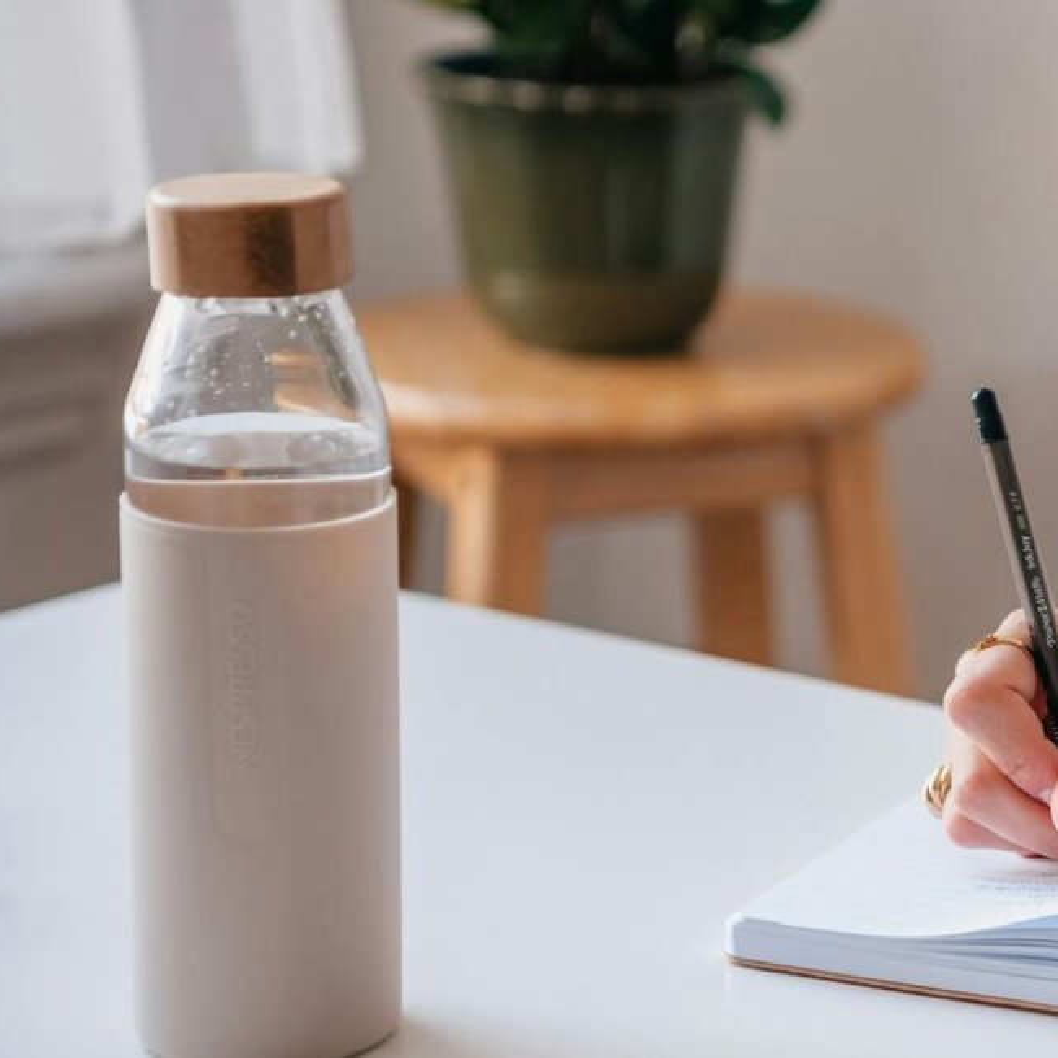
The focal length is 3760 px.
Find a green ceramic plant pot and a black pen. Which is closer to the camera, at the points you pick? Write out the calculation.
Green ceramic plant pot: at (590, 202), depth ≈ 188.4 cm
Black pen: at (1032, 593), depth ≈ 101.5 cm
Comparison: 101.5 < 188.4
Closer to the camera: black pen
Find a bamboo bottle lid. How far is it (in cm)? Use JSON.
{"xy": [248, 235], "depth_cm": 85.1}
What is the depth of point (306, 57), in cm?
196.6
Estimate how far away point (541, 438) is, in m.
1.807
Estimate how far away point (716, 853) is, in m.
1.055
